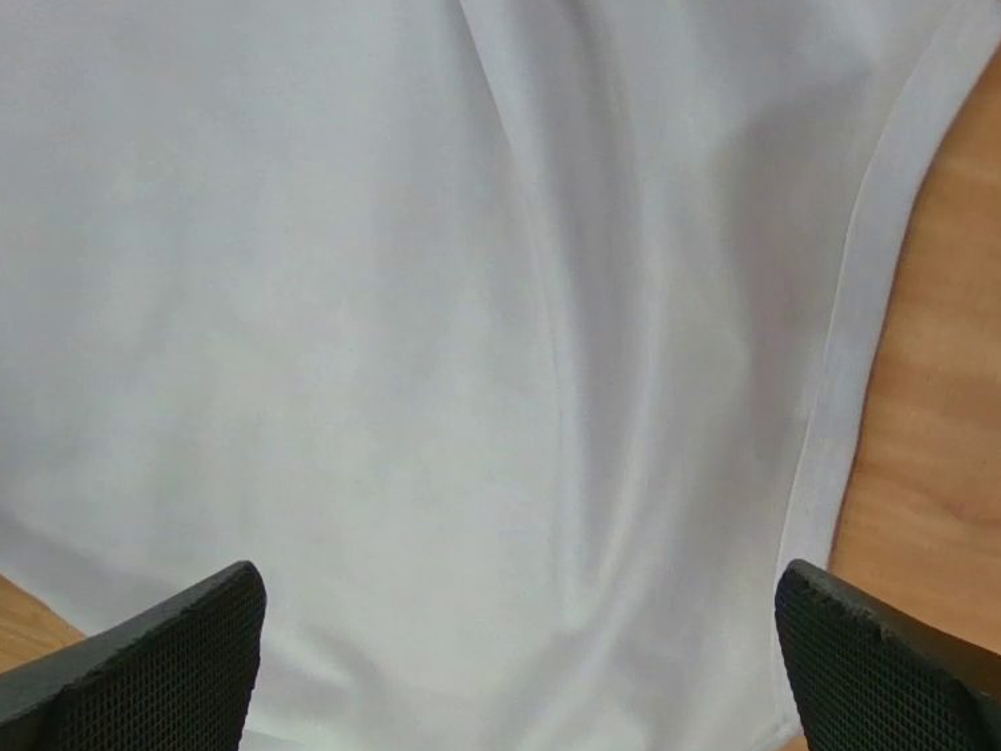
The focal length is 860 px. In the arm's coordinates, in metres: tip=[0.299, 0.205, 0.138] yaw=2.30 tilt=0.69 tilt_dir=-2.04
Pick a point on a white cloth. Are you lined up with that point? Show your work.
White cloth: at (358, 288)
Spot straight below the gripper: (646, 428)
Gap right in the picture ≈ -0.094 m
Gap up in the picture ≈ 0.043 m
Picture right, in the arm's axes = (cos(yaw), sin(yaw)) = (cos(2.30), sin(2.30)) = (-0.666, 0.746)
Picture up, in the arm's axes = (-sin(yaw), cos(yaw)) = (-0.746, -0.666)
Move = gap right * picture right + gap up * picture up = -0.094 * (-0.666, 0.746) + 0.043 * (-0.746, -0.666) = (0.031, -0.099) m
New position = tip + move = (0.299, 0.205) + (0.031, -0.099) = (0.330, 0.106) m
Length of the move = sqrt(0.031^2 + (-0.099)^2) = 0.104 m
Lined up (within 0.02 m)? 0.104 >= 0.02, so no
